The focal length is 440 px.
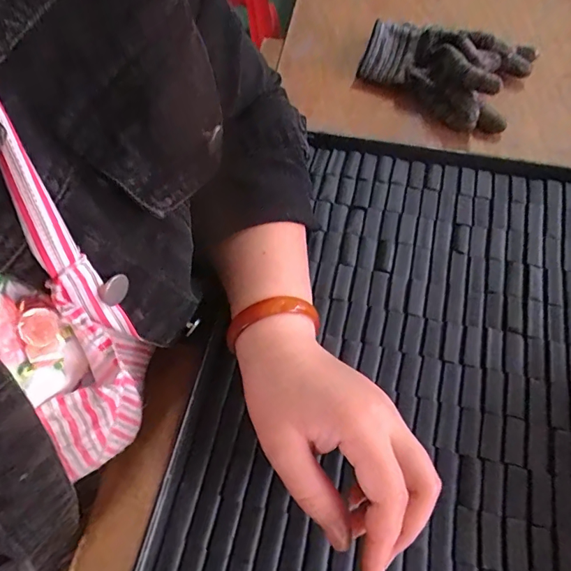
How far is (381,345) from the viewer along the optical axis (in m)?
0.335

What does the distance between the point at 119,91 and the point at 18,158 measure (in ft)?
0.180

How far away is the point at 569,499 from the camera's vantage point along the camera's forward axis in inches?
11.25

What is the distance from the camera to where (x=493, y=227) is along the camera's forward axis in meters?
0.379

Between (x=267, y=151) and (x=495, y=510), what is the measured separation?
28.7 centimetres

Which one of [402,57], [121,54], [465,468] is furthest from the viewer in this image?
[402,57]

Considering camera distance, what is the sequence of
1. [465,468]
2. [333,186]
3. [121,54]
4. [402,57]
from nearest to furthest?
[121,54], [465,468], [333,186], [402,57]

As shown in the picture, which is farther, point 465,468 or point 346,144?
point 346,144

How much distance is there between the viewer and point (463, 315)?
0.344 meters

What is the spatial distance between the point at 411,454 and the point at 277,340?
93mm

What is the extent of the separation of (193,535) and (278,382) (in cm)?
12.9

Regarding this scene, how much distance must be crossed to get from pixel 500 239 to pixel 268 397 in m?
0.255

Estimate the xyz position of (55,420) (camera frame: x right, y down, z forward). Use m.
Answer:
(-0.110, 0.065, 0.209)

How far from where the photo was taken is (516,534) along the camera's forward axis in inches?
10.96

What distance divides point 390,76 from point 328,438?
39.6cm

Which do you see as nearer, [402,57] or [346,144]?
[346,144]

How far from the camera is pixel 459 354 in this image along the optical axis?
328 mm

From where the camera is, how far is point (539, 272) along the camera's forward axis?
35.7 cm

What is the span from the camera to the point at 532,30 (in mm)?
541

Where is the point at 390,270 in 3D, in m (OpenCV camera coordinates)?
(0.088, -0.013, 0.364)

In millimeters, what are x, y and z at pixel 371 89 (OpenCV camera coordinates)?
(93, -210, 469)

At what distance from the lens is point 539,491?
288 millimetres

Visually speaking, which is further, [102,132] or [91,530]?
[91,530]
